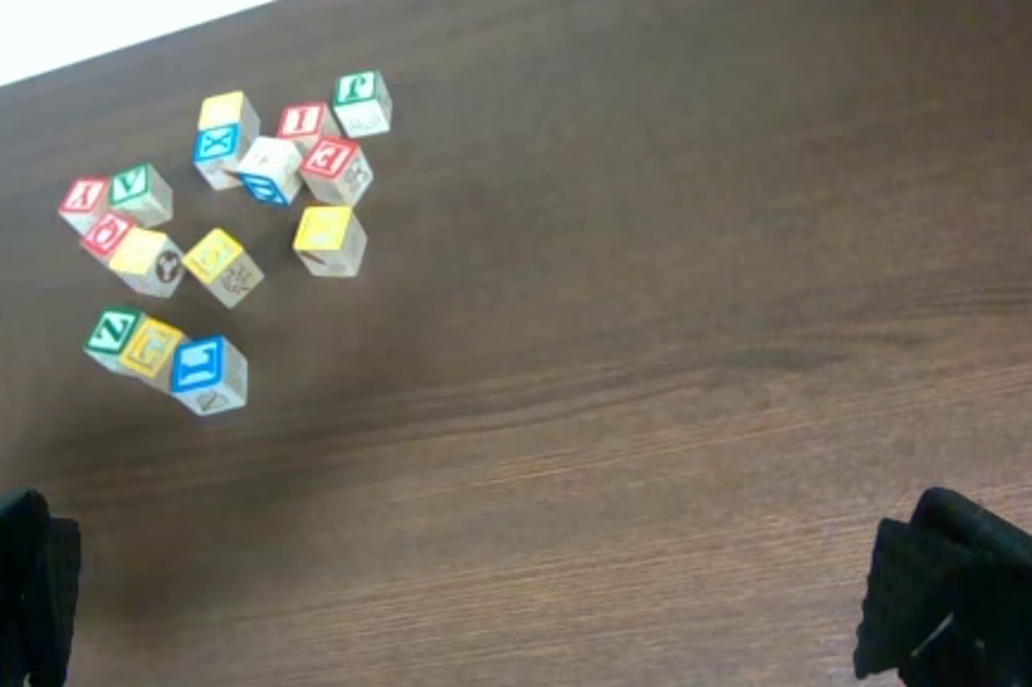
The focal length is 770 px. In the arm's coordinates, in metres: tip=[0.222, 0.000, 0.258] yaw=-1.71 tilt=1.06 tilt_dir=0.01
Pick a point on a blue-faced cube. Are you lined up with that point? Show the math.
Blue-faced cube: at (210, 369)
Where the gripper would land if lowered vertically: below the image
Error right in the image ≈ -0.190 m
Error up in the image ≈ 0.162 m
Image right, in the arm's axes = (cos(yaw), sin(yaw)) = (cos(-1.71), sin(-1.71)) = (-0.139, -0.990)
Image up, in the arm's axes = (-sin(yaw), cos(yaw)) = (0.990, -0.139)
Move = error right * image right + error up * image up = -0.190 * (-0.139, -0.990) + 0.162 * (0.990, -0.139) = (0.187, 0.166) m
New position = tip + move = (0.222, 0.000) + (0.187, 0.166) = (0.409, 0.166) m
Distance to move = sqrt(0.187^2 + 0.166^2) = 0.250 m
Lined up (within 0.02 m)? 0.250 >= 0.02, so no
